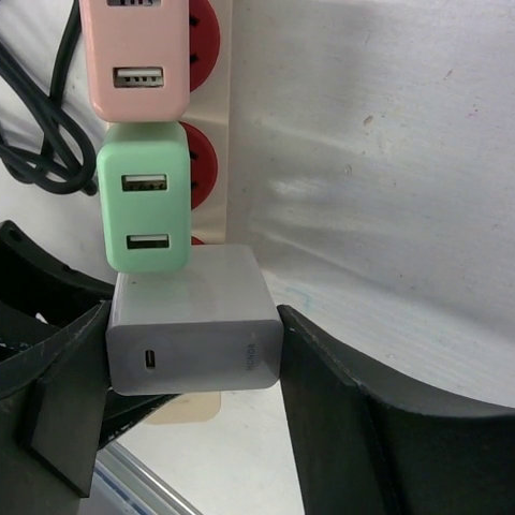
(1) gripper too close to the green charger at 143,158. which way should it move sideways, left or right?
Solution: right
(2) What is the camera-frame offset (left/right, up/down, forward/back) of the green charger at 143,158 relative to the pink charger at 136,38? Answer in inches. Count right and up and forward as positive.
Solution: (0.0, -1.1, 0.4)
